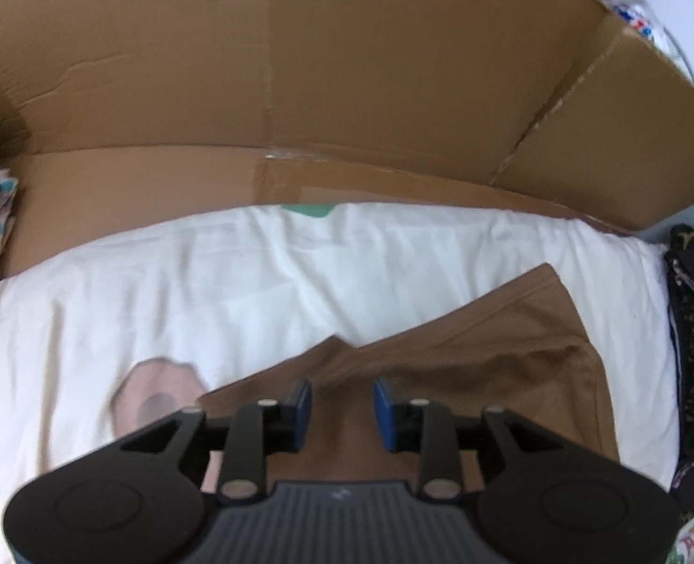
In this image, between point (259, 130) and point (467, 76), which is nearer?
point (467, 76)

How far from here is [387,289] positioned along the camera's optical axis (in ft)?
0.871

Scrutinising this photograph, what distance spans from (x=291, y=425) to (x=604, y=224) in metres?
0.444

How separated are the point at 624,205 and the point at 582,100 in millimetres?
193

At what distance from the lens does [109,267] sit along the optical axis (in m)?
0.238

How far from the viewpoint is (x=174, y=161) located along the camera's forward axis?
310mm

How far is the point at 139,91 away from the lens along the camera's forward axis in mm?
276

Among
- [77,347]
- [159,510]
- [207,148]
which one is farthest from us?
[207,148]

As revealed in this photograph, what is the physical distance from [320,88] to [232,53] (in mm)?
88

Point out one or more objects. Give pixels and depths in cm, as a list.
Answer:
- white printed sheet (203, 294): 24.3 cm

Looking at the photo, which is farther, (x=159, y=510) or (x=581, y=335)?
(x=581, y=335)

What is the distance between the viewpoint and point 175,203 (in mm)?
287

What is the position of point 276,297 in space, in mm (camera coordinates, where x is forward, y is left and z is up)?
(251, 53, -11)

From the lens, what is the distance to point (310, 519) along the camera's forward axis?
0.167ft

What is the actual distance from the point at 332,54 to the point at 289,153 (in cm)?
11.7

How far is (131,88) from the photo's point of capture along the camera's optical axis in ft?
0.884

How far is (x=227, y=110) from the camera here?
0.306 meters

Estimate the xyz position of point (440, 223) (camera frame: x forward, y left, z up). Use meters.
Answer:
(0.293, -0.084, 0.053)
